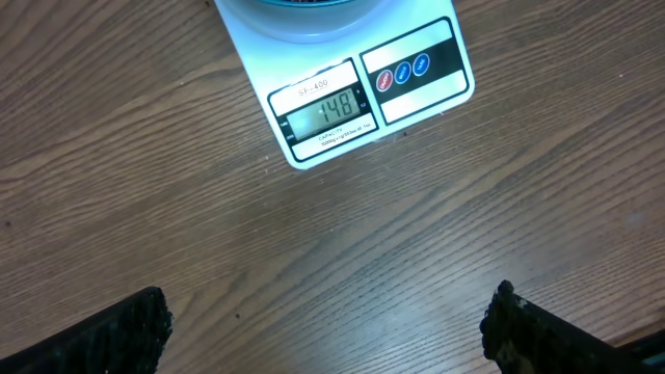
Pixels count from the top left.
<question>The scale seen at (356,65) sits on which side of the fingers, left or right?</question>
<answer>right</answer>
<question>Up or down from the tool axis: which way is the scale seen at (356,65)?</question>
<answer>up</answer>
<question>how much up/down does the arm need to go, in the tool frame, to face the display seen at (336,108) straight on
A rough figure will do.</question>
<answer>14 millimetres up</answer>
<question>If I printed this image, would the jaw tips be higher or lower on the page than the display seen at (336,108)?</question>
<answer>lower</answer>
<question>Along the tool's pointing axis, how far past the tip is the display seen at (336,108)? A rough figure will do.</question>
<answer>182 millimetres</answer>
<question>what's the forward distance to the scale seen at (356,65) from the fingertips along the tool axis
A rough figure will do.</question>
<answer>188 millimetres</answer>
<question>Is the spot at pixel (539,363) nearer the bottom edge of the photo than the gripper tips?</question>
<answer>yes</answer>
